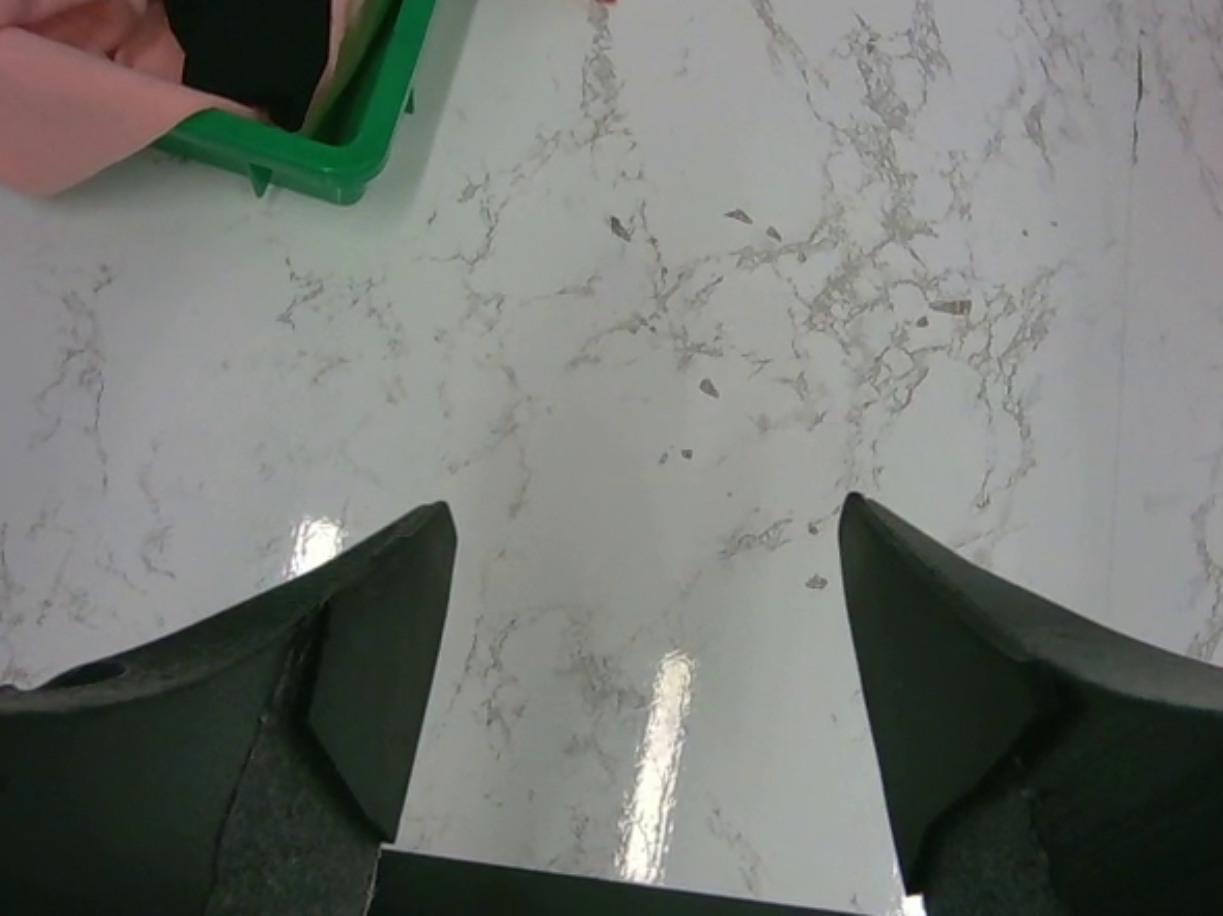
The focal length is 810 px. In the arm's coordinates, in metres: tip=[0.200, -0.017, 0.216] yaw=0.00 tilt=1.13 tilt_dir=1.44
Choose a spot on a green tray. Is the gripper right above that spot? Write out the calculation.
Green tray: at (330, 160)
Going straight down, the gripper lands at: (515, 575)
Error right in the picture ≈ -0.080 m
Error up in the picture ≈ 0.145 m
Picture right, in the arm's axes = (cos(yaw), sin(yaw)) = (cos(0.00), sin(0.00)) = (1.000, 0.000)
Picture up, in the arm's axes = (-sin(yaw), cos(yaw)) = (0.000, 1.000)
Move = error right × picture right + error up × picture up = -0.080 × (1.000, 0.000) + 0.145 × (0.000, 1.000) = (-0.080, 0.145) m
New position = tip + move = (0.200, -0.017) + (-0.080, 0.145) = (0.120, 0.128) m
Distance to move = √((-0.080)² + 0.145²) = 0.166 m
Lined up (within 0.02 m)? 0.166 ≥ 0.02, so no
